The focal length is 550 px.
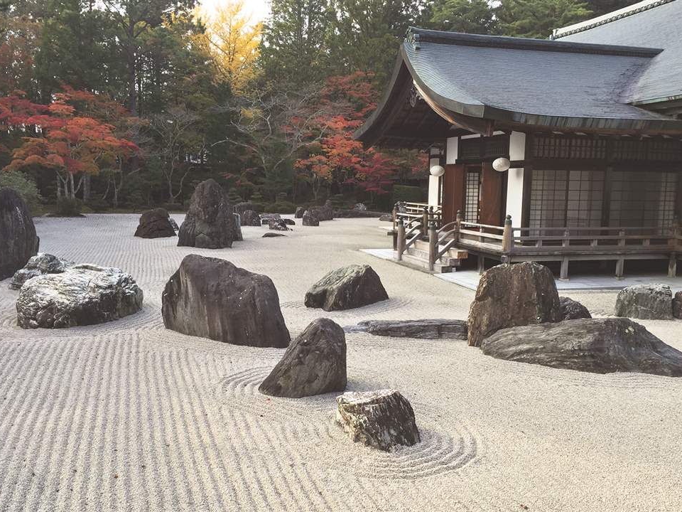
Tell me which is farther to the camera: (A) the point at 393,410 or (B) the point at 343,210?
(B) the point at 343,210

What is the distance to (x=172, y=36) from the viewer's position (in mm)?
28437

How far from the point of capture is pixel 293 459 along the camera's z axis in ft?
11.4

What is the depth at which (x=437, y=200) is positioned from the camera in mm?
15029

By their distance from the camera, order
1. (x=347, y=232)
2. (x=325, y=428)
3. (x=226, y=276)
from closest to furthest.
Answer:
(x=325, y=428) → (x=226, y=276) → (x=347, y=232)

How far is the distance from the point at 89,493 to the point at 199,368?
2.25 m

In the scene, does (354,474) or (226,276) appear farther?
(226,276)

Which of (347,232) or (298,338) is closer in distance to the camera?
(298,338)

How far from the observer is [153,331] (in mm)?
6640

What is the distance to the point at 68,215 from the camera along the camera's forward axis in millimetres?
22712

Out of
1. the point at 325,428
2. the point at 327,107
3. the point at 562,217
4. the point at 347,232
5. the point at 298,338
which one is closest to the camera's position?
the point at 325,428

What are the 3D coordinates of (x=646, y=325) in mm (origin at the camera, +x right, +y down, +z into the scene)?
(4062, 922, 7320)

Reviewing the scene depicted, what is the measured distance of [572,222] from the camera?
1155 cm

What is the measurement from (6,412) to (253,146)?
2853 cm

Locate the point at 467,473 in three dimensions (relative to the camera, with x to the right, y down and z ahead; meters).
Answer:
(0.77, 1.32, 3.34)

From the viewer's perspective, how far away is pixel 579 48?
13207 millimetres

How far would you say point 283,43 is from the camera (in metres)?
33.7

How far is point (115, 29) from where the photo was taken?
2782 centimetres

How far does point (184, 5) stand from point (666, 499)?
34191mm

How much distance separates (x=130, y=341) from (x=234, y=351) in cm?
127

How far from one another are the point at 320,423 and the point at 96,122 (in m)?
22.9

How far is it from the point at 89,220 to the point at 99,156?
5.01 meters

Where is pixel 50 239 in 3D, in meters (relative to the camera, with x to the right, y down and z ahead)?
(-8.55, -0.49, 16.17)
